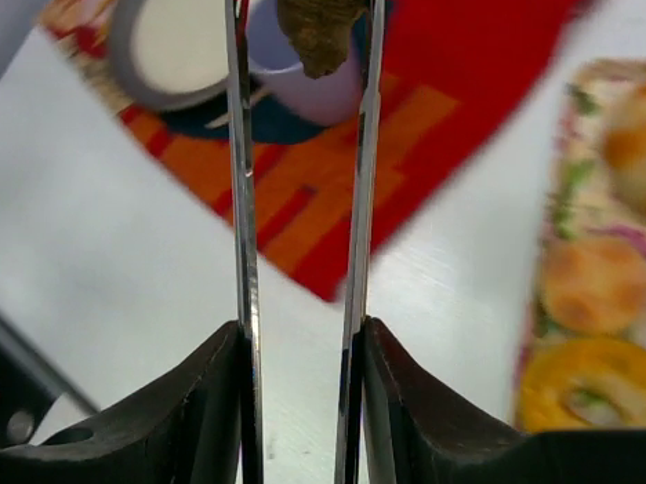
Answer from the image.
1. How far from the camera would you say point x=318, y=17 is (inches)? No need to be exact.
Somewhere near 7 inches.
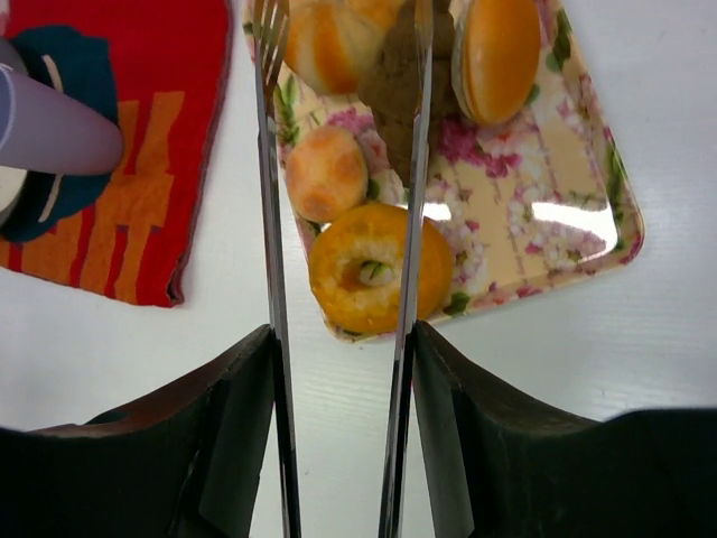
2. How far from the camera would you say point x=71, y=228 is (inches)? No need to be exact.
Somewhere near 18 inches.
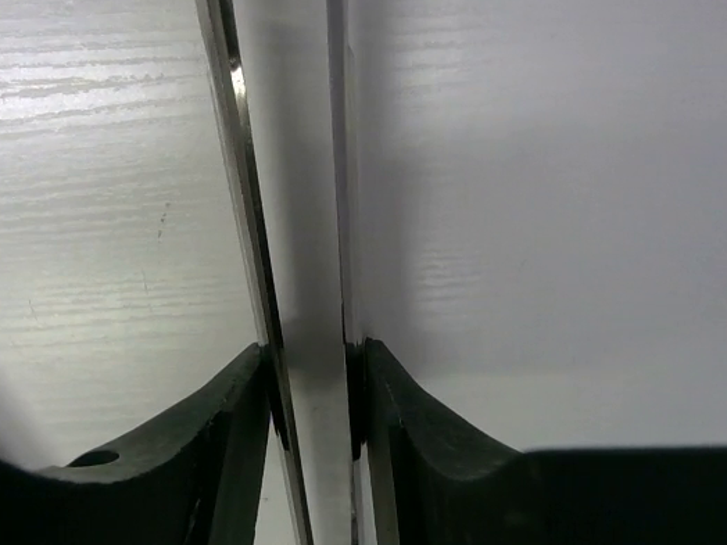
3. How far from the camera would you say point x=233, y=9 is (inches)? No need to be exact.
Somewhere near 5 inches.
